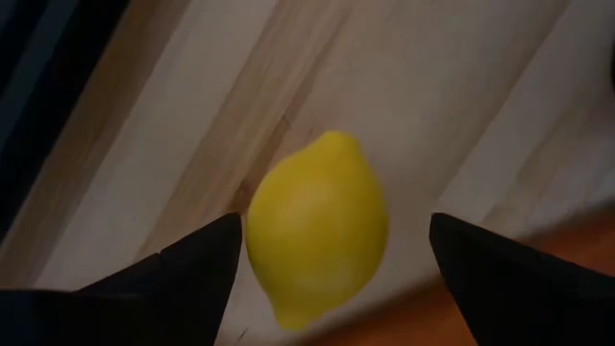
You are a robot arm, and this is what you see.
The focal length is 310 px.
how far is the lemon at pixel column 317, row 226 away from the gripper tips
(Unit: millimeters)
16 mm
